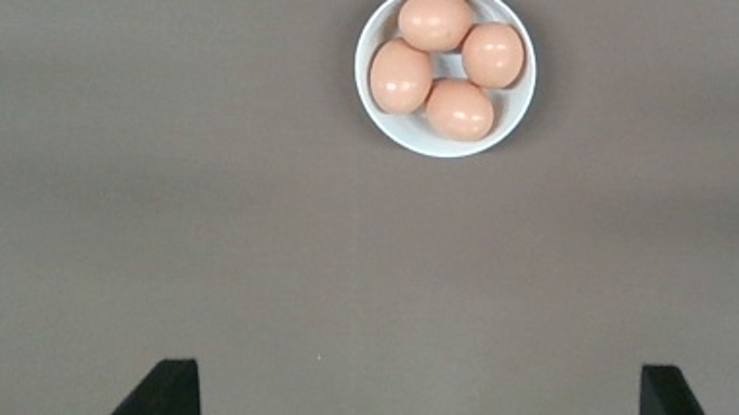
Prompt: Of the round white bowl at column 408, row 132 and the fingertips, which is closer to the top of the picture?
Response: The round white bowl at column 408, row 132.

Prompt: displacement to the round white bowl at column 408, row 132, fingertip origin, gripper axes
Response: Left by 3.2 centimeters, up by 0.2 centimeters and forward by 35.3 centimeters.

